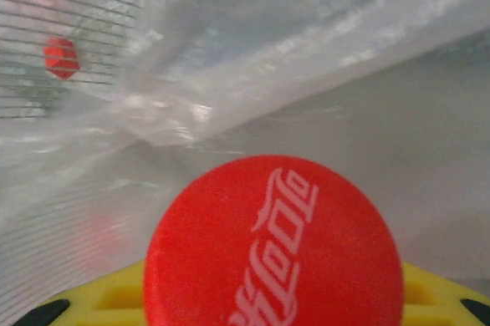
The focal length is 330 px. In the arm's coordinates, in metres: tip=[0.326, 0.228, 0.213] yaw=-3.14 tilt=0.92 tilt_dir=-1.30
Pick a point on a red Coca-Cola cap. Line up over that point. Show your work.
Red Coca-Cola cap: pixel (272, 253)
Spot straight below the gripper: (264, 264)
Offset right in the picture: about 0.018 m
Offset up in the picture: about -0.002 m
Picture right, in the arm's axes = (cos(yaw), sin(yaw)) = (cos(-3.14), sin(-3.14)) = (-1.000, -0.002)
Picture up, in the arm's axes = (-sin(yaw), cos(yaw)) = (0.002, -1.000)
Move = offset right * picture right + offset up * picture up = 0.018 * (-1.000, -0.002) + (-0.002) * (0.002, -1.000) = (-0.018, 0.002) m
Goal = tip + move = (0.326, 0.228) + (-0.018, 0.002) = (0.308, 0.230) m
Distance to move = sqrt((-0.018)^2 + 0.002^2) = 0.018 m
Lined up before the move (within 0.02 m)? 0.018 < 0.02, so yes
